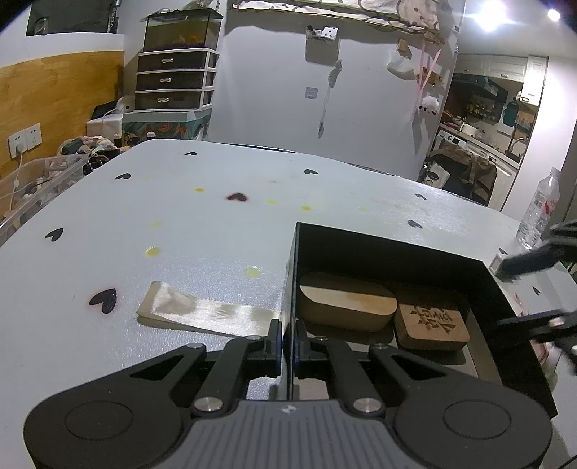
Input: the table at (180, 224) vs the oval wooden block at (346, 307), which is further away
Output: table
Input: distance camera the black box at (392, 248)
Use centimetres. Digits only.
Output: 21.7
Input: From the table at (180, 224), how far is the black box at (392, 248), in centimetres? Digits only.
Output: 23.7
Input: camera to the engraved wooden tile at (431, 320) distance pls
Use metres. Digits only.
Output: 0.211
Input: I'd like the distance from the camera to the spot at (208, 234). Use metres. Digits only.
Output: 0.295
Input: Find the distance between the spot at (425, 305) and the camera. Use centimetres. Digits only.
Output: 22.4
